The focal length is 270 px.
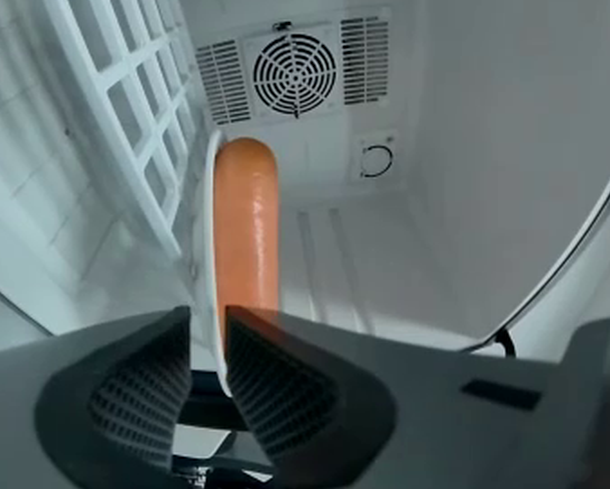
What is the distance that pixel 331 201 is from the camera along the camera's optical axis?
0.356 metres

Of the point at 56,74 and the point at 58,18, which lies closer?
the point at 58,18

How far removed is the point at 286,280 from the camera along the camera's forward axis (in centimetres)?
29.5

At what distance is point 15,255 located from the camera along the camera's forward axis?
14.2 cm

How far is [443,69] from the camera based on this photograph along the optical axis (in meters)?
0.226

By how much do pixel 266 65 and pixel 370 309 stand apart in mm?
248

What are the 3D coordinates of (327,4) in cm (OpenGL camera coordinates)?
(3.7, 20.1, -18.7)

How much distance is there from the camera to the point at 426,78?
0.821 ft

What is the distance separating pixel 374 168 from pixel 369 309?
16.5cm

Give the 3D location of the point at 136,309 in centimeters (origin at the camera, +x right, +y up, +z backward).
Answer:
(-17.6, -8.1, -26.4)

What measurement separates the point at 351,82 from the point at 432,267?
0.672 feet

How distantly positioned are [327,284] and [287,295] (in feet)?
0.136

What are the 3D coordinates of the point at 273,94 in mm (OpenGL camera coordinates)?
(-23, 143, -239)

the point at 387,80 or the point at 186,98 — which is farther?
the point at 387,80

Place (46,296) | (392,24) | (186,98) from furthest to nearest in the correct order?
(392,24) → (46,296) → (186,98)

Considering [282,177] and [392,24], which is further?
[282,177]

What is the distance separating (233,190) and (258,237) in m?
0.032

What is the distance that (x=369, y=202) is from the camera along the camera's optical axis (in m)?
0.358

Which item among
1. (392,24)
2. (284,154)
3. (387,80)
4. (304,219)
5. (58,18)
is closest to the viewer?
(58,18)

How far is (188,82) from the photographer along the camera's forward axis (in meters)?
0.148

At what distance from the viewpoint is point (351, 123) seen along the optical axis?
0.939 ft

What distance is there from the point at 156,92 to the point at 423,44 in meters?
0.257

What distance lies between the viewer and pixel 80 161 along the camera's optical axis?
0.700ft
